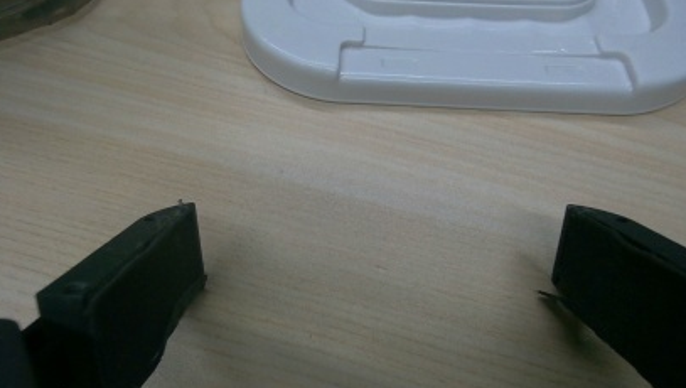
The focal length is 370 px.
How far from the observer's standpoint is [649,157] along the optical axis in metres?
0.113

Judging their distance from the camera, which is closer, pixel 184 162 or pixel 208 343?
pixel 208 343

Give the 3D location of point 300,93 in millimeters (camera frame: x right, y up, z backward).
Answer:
(-14, 34, -123)

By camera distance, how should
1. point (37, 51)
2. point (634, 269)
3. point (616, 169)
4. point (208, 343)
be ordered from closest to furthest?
point (634, 269) → point (208, 343) → point (616, 169) → point (37, 51)

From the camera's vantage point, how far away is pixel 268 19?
123 millimetres

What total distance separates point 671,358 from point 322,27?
0.120 m

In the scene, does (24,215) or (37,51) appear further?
(37,51)

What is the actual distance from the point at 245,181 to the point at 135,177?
1.32 inches

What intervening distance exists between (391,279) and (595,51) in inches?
4.03

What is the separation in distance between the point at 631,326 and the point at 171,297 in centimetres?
8.6

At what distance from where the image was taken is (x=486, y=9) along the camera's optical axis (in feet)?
0.425

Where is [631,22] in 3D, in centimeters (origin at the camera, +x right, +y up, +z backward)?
(10.3, 6.1, -13.0)

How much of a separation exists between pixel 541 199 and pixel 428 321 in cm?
5.0

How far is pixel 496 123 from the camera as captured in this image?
119mm

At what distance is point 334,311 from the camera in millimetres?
93

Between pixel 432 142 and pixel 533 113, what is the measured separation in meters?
0.037

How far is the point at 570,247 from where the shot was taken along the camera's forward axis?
0.078 meters

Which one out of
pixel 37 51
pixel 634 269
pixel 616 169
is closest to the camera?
pixel 634 269

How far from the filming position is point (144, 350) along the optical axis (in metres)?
0.062

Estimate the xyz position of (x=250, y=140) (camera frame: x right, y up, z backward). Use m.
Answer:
(-0.029, 0.017, -0.117)

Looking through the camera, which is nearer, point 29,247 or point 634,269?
point 634,269

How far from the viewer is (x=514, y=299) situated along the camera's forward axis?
9.4 centimetres

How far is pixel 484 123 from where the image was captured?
4.70 inches
